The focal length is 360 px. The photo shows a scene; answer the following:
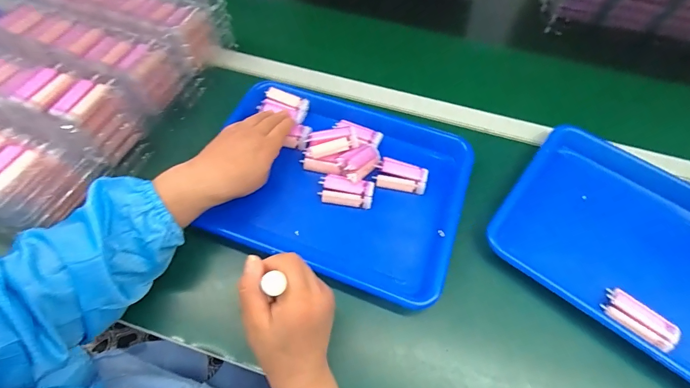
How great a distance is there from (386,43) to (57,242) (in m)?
0.66

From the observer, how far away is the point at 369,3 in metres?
0.80

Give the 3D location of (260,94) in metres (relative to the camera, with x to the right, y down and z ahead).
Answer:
(-0.125, -0.148, 0.531)

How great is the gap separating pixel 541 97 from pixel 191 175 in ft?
2.07

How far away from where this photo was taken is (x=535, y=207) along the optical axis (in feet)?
1.52

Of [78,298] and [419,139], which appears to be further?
[419,139]

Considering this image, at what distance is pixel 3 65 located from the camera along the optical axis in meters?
0.48

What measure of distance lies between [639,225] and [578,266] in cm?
12.6

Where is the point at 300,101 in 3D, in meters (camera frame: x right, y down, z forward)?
(-0.065, -0.136, 0.524)

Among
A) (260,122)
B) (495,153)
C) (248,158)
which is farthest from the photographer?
(495,153)

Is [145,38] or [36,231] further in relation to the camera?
[145,38]

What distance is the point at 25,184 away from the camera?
14.49 inches

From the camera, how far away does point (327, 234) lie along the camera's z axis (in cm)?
44.3

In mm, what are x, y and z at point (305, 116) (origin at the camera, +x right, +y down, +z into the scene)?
(-58, -114, 525)

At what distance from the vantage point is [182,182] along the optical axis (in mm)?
382

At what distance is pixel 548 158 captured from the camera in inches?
19.67

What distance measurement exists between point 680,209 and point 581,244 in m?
0.14

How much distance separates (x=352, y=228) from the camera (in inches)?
17.71

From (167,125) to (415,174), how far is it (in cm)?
36.4

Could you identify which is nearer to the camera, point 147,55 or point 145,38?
point 147,55

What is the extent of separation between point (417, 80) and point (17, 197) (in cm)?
67.0

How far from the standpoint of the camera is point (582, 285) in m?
0.43

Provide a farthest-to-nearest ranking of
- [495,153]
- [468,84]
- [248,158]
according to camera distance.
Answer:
[468,84] > [495,153] > [248,158]
